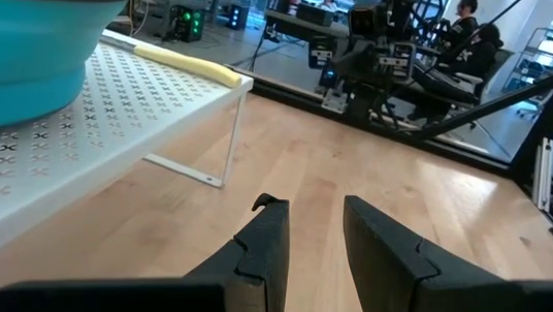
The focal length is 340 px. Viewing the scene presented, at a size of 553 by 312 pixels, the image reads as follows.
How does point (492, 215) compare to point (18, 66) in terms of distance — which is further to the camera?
point (492, 215)

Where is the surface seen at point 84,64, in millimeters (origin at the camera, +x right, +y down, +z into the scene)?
(-102, -49, 178)

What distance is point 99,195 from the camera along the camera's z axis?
337 millimetres

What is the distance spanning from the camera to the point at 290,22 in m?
1.21

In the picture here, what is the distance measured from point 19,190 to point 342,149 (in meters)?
0.53

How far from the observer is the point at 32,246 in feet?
0.88

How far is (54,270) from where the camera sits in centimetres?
25.4

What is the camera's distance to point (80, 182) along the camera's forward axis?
14.6 centimetres

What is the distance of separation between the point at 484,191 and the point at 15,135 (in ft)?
2.23

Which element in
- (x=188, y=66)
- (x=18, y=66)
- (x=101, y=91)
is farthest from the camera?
(x=188, y=66)

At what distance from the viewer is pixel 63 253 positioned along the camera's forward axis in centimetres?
26.8

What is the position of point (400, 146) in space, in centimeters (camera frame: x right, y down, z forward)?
(26.6, -2.1, 70.8)

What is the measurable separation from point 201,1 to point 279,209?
573.4cm

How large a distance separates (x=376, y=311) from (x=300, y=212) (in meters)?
0.33

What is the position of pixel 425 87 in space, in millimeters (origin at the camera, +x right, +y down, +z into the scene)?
(466, -215, 1028)

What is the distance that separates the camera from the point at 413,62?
0.50m

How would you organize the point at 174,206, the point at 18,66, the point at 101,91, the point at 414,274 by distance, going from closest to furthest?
1. the point at 414,274
2. the point at 18,66
3. the point at 101,91
4. the point at 174,206

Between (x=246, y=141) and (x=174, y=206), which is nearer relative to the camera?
(x=174, y=206)

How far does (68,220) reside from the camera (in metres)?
0.30

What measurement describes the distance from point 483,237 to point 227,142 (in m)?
0.39

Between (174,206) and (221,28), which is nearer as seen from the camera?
(174,206)

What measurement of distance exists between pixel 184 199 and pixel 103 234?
0.294 feet

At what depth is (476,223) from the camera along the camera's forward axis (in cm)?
48.9
